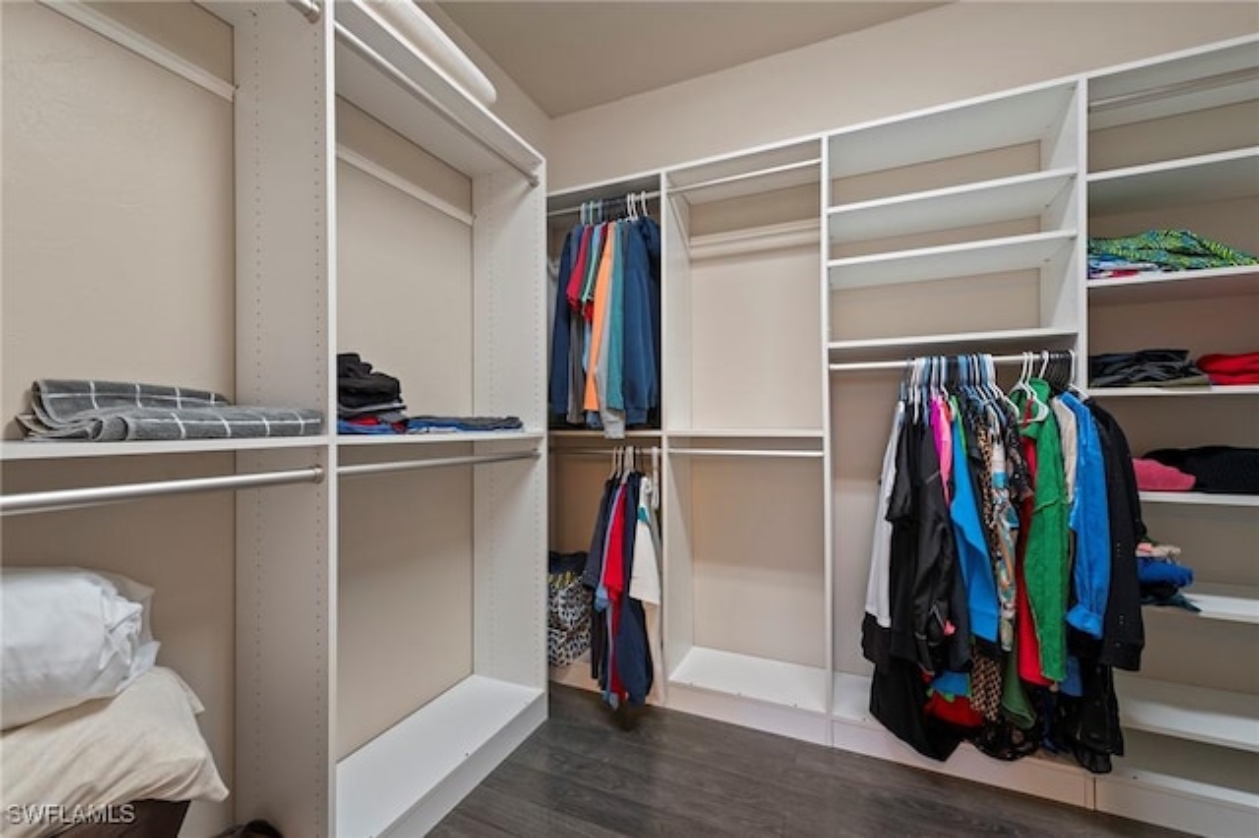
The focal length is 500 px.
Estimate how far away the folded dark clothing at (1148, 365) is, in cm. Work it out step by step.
Edges: (1088, 377), (1203, 373)
Actual span ≈ 35.9 cm
Span in the image = √((1203 - 1088)² + (377 - 373)²) = 115 px
Distance from the camera = focal length · actual span / span in the image = 500 · 35.9 / 115 = 156.1 cm
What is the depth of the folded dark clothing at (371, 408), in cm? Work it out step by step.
Edges: (337, 412), (406, 407)
Actual span ≈ 19.2 cm
Span in the image = √((406 - 337)² + (412 - 407)²) = 69 px
Distance from the camera = focal length · actual span / span in the image = 500 · 19.2 / 69 = 139.1 cm
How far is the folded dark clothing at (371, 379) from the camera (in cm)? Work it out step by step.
Edges: (336, 376), (399, 381)
Actual span ≈ 17.9 cm
Span in the image = √((399 - 336)² + (381 - 376)²) = 63 px
Distance from the camera = focal length · actual span / span in the image = 500 · 17.9 / 63 = 142.1 cm
